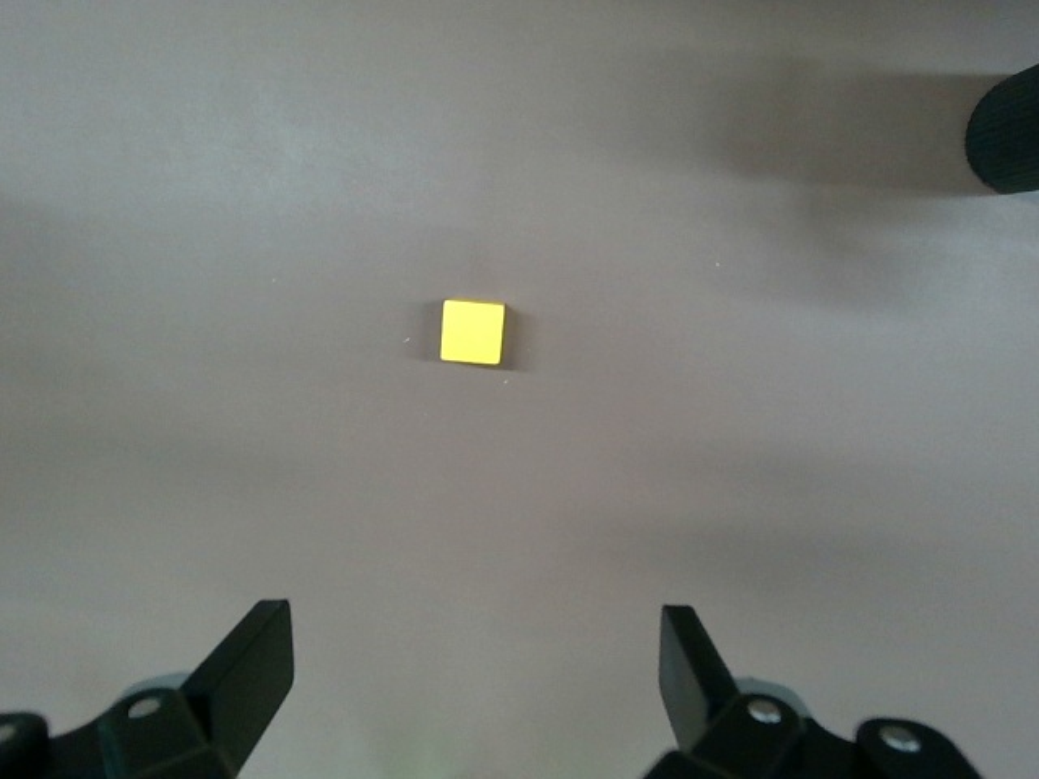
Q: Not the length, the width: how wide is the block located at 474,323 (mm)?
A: 50 millimetres
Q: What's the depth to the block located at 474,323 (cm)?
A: 51.9 centimetres
